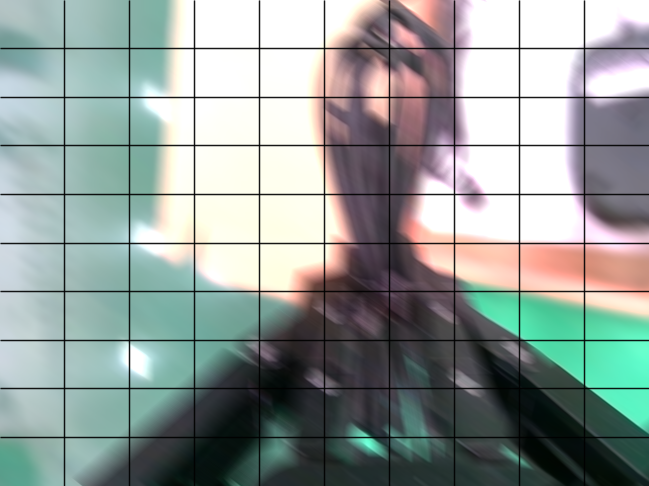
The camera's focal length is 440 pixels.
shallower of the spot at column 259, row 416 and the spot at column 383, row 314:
spot at column 259, row 416
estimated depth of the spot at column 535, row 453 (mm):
96
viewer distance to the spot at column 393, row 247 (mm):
152
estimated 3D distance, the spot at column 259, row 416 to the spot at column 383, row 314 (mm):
60
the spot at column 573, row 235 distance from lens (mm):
234
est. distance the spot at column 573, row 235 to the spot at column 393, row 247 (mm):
140
